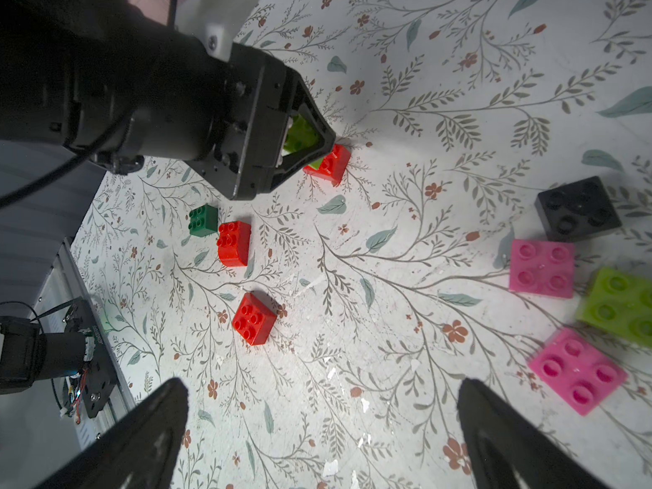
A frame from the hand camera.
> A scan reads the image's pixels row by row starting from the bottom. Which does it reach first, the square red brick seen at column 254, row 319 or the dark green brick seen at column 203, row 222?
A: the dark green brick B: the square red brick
B
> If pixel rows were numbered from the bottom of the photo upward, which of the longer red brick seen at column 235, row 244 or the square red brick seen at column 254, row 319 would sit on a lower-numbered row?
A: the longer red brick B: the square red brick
B
